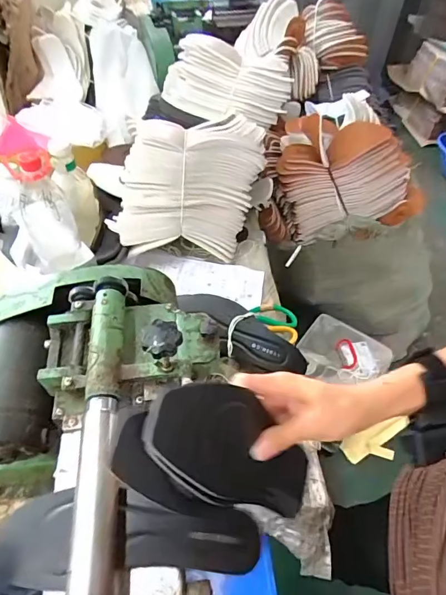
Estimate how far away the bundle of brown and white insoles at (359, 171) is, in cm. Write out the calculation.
Edge pixels: (280, 184), (418, 185)
Physical span ≈ 31.0 cm
Span in pixels = sqrt((418 - 280)^2 + (185 - 184)^2) = 138 px
Focal length ≈ 420 px
Depth = focal length * physical span / span in pixels = 420 * 31.0 / 138 = 94.3 cm
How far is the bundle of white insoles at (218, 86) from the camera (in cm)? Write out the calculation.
Edge pixels: (168, 67), (287, 101)
Physical span ≈ 27.1 cm
Span in pixels = sqrt((287 - 168)^2 + (101 - 67)^2) = 124 px
Depth = focal length * physical span / span in pixels = 420 * 27.1 / 124 = 91.8 cm
